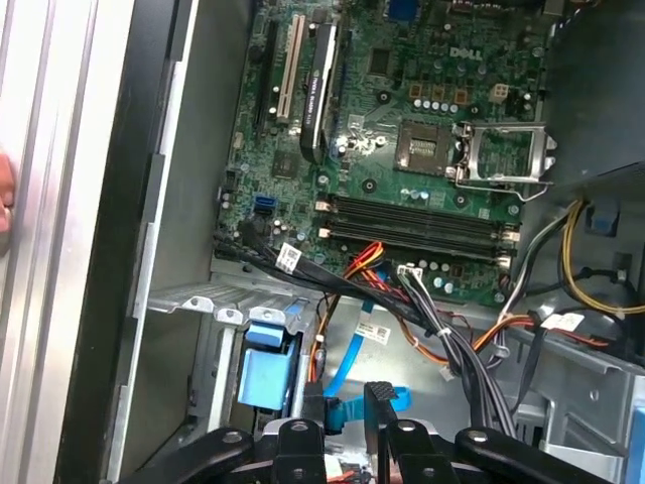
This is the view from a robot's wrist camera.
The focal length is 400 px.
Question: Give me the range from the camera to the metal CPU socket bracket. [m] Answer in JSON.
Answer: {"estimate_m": 0.305}

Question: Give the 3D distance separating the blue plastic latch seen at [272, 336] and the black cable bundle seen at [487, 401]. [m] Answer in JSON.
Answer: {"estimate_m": 0.140}

